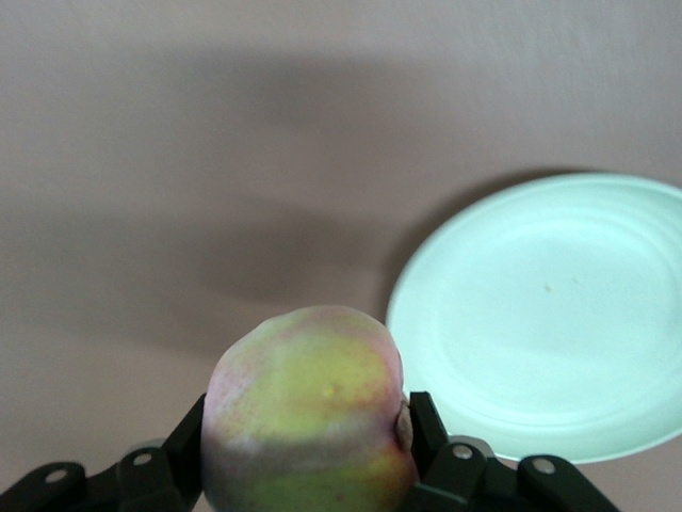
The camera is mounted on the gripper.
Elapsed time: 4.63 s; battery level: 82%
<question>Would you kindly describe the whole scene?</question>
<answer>A black two-fingered gripper is at the bottom of the view, with a rounded yellow-green and reddish fruit, resembling a mango or peach, between its fingers. A pale mint-green plate lies to the right on a plain brownish-grey surface. Soft shadows fall across the surface on the left.</answer>
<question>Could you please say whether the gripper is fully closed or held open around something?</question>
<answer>The gripper is held partly open, with its fingers on either side of a rounded fruit.</answer>
<question>Measure the straight-line distance from the surface at (451, 89) to the plate seen at (554, 320). (in inches) Round it. Reply in plain English.</question>
<answer>About 7 inches, straight-line.</answer>
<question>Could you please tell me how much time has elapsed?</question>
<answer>4.63 s</answer>
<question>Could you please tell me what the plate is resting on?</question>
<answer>The plate is resting on a plain, pale brownish-grey surface.</answer>
<question>Quick one: depth of the plate seen at (554, 320), in inches? Round it. Reply in plain English.</question>
<answer>Roughly 11 inches.</answer>
